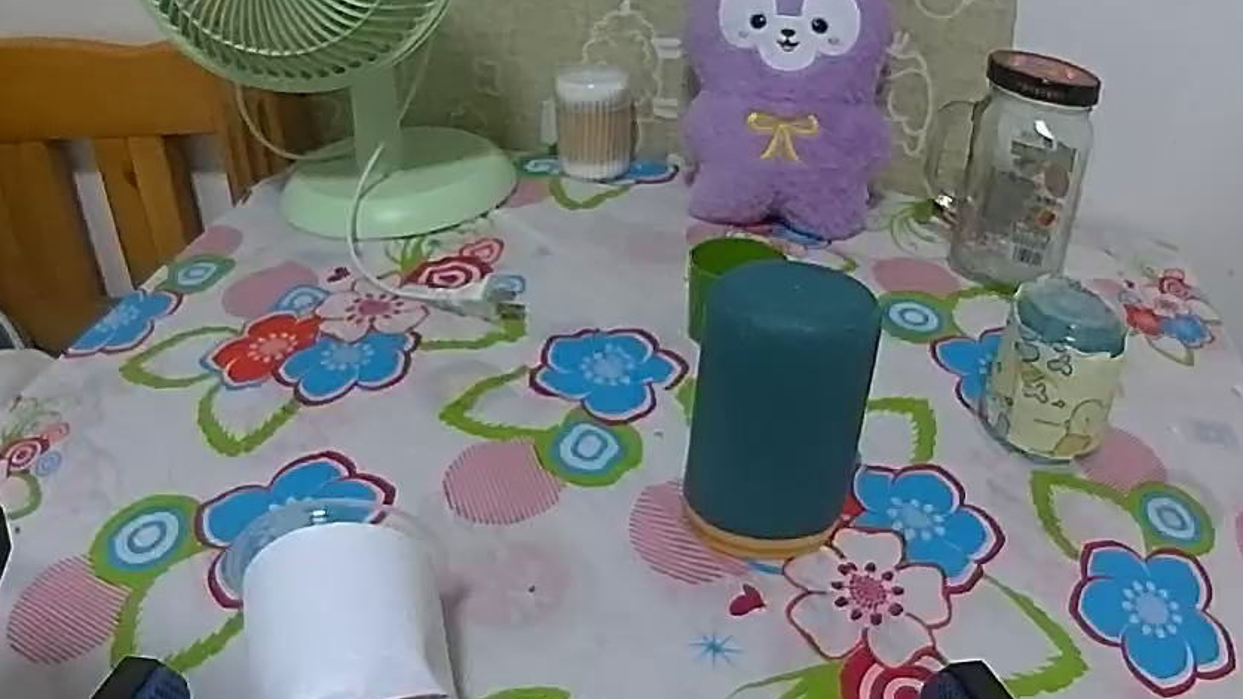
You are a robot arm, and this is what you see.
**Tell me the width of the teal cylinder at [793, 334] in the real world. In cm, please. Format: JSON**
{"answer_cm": 6.2}

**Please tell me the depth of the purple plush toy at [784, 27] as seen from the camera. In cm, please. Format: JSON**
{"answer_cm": 53.0}

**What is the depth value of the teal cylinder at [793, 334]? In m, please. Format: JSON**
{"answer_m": 0.298}

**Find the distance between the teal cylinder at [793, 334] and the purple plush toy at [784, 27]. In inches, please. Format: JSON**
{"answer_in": 12.8}

